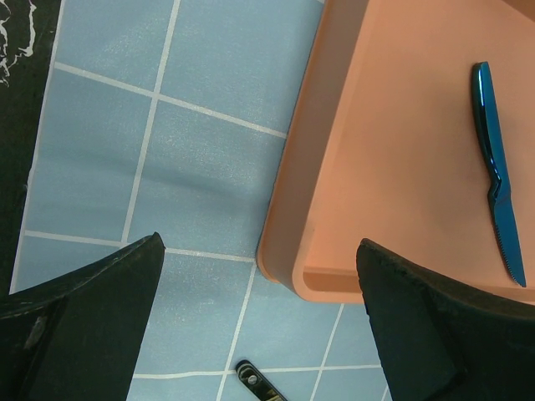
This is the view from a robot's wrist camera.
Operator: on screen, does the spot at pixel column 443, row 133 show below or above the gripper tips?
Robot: above
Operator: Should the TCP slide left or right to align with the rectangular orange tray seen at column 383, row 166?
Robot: right
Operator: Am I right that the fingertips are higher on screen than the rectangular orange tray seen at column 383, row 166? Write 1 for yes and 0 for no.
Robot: 0
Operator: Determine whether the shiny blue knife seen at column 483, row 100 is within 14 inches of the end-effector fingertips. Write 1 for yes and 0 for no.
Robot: 1
